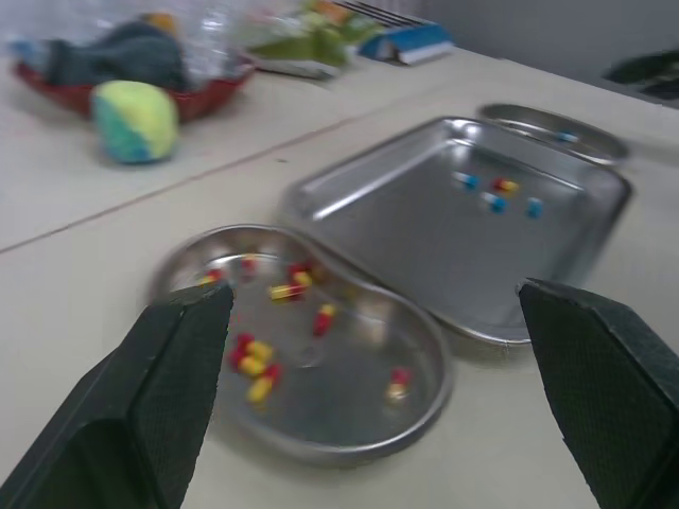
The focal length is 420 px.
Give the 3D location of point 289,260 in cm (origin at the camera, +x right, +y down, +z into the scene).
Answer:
(-3.5, 0.2, 27.8)

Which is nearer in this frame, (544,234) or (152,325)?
(152,325)

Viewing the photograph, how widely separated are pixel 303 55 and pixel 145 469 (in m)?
0.579

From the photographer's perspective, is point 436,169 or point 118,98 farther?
point 436,169

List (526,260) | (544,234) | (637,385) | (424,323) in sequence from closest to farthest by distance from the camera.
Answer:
1. (637,385)
2. (424,323)
3. (526,260)
4. (544,234)

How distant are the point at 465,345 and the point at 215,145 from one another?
29.8 cm

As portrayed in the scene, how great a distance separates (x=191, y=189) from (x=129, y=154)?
0.061 metres

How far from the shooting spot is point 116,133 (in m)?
0.331

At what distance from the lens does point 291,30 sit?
0.535 meters

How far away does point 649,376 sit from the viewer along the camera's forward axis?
0.061 meters

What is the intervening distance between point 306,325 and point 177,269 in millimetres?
84

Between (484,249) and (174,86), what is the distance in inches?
13.29

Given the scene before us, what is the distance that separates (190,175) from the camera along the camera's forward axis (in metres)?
0.355

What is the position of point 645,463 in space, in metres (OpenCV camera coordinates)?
(0.045, 0.031, 0.062)

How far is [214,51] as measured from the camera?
16.40 inches

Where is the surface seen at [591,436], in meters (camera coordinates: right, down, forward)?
(0.044, 0.032, 0.074)

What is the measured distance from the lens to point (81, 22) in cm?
40.3

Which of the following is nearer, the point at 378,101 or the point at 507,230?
the point at 507,230

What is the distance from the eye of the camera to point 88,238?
0.912 ft

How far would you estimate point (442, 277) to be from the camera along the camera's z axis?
11.46 inches

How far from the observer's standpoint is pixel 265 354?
8.68 inches

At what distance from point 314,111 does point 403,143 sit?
0.143 meters

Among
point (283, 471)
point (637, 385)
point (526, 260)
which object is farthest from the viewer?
point (526, 260)
